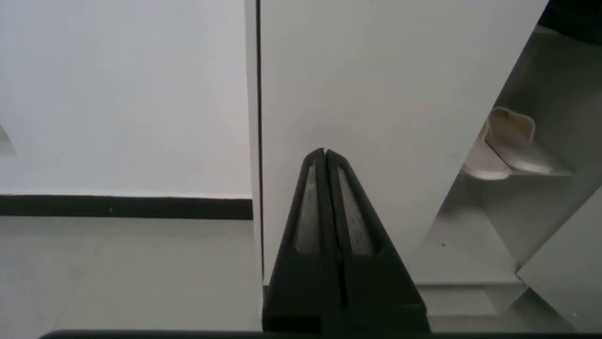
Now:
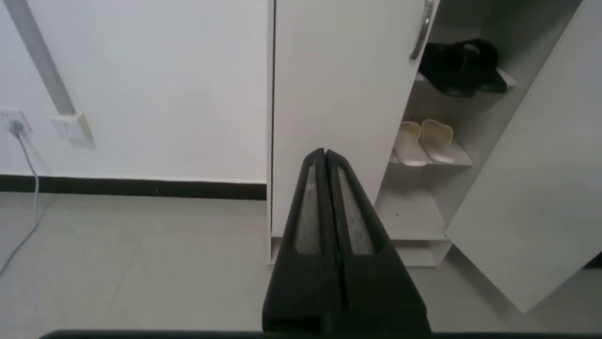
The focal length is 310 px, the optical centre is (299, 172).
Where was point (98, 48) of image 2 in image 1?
out of view
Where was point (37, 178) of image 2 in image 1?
out of view
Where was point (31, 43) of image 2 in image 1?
out of view
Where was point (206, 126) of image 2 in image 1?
[168, 121]
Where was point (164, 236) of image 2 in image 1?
[112, 276]
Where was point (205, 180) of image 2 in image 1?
[174, 195]
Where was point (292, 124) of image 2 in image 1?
[290, 107]
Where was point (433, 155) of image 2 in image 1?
[514, 162]
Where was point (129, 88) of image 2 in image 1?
[47, 62]
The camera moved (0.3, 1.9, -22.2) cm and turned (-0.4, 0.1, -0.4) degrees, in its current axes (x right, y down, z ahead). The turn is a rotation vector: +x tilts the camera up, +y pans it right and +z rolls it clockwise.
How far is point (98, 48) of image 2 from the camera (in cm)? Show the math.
In image 1: out of view, so can't triangulate
Depth ≈ 60.9 cm
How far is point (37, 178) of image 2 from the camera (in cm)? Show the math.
In image 1: out of view, so can't triangulate
Depth ≈ 80.0 cm
